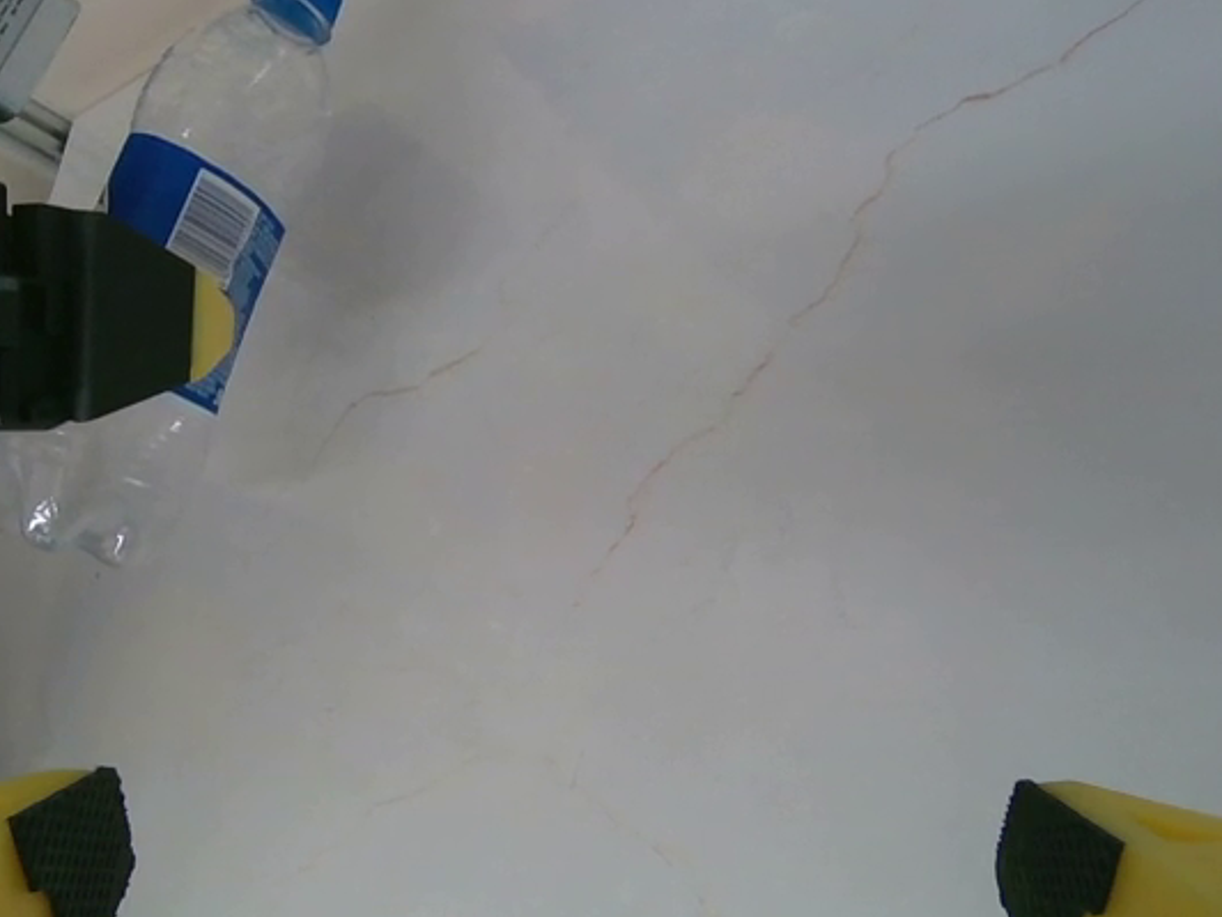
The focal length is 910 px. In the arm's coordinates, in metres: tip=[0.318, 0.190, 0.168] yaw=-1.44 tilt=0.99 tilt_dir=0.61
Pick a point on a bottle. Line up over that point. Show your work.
Bottle: pixel (221, 152)
Spot straight below the gripper: (938, 835)
Offset right in the picture ≈ -0.183 m
Offset up in the picture ≈ 0.220 m
Picture right, in the arm's axes = (cos(yaw), sin(yaw)) = (cos(-1.44), sin(-1.44)) = (0.130, -0.991)
Picture up, in the arm's axes = (-sin(yaw), cos(yaw)) = (0.991, 0.130)
Move = offset right × picture right + offset up × picture up = -0.183 × (0.130, -0.991) + 0.220 × (0.991, 0.130) = (0.194, 0.210) m
New position = tip + move = (0.318, 0.190) + (0.194, 0.210) = (0.512, 0.400) m
Length of the move = √(0.194² + 0.210²) = 0.286 m
Lined up to begin with (within 0.02 m)? 0.286 ≥ 0.02, so no
